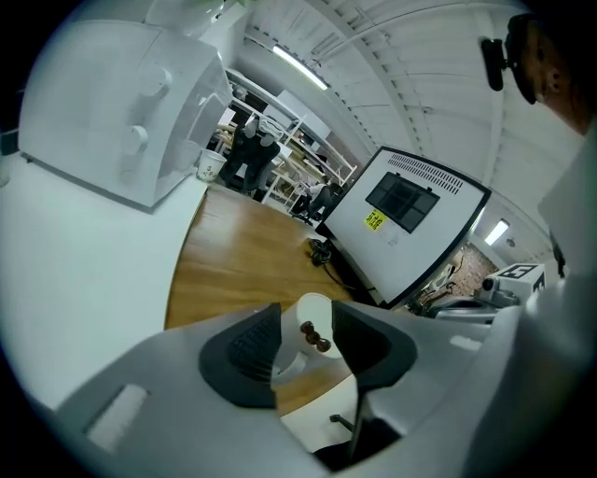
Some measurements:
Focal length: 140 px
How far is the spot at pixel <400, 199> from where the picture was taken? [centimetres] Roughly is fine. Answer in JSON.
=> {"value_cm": 37}
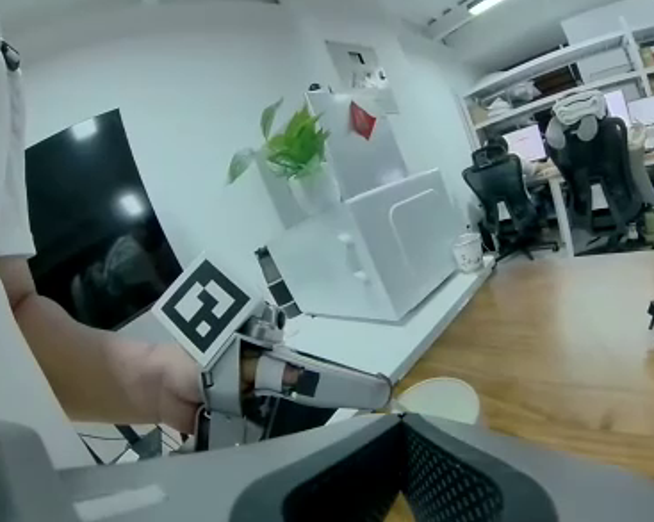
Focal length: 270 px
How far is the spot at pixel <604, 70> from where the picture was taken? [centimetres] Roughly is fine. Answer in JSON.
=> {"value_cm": 172}
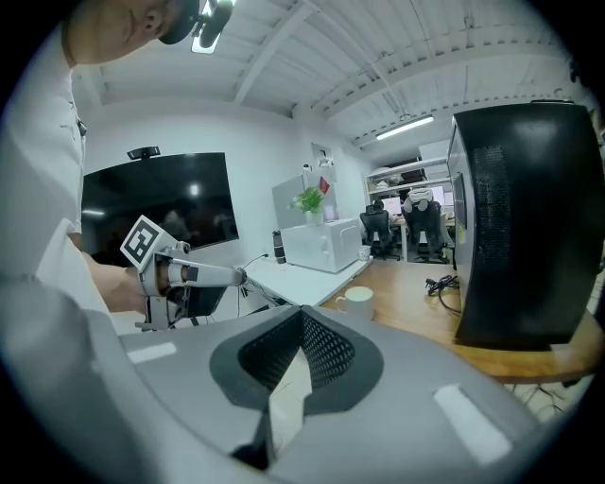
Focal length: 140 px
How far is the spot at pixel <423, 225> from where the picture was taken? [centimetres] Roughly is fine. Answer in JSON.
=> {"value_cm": 143}
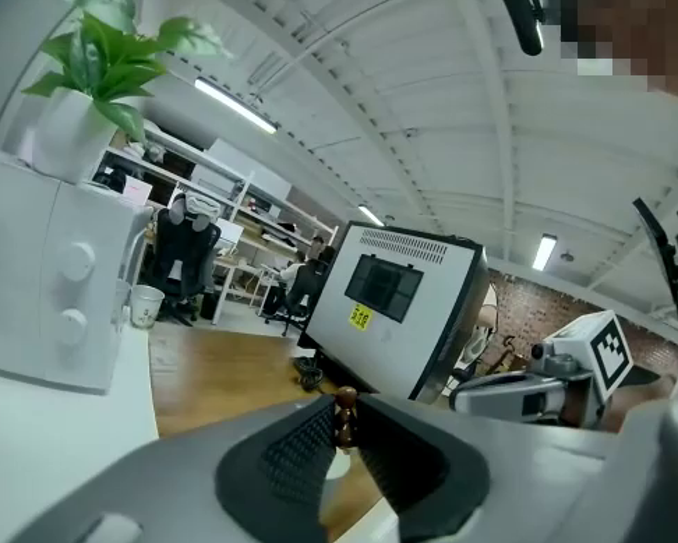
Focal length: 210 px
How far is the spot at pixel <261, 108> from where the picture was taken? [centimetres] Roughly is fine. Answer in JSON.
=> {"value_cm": 261}
